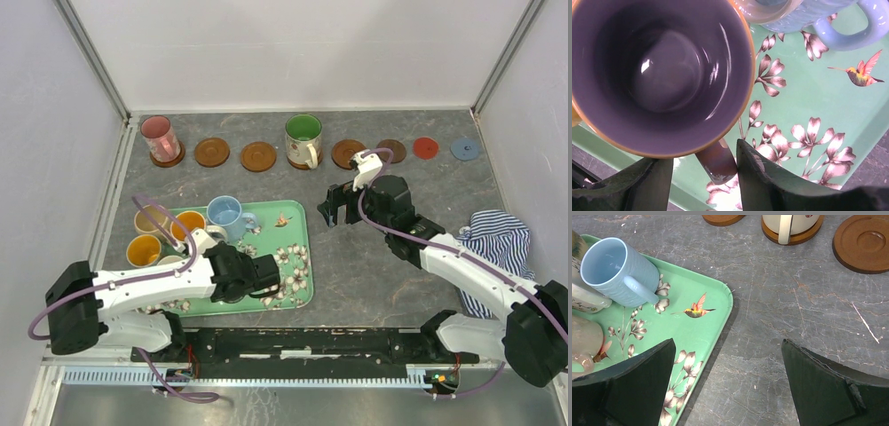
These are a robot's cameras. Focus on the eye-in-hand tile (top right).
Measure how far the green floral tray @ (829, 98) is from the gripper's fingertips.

around 7.2 inches

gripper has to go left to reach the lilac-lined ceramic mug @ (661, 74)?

yep

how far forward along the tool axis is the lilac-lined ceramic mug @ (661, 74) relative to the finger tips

around 0.4 inches

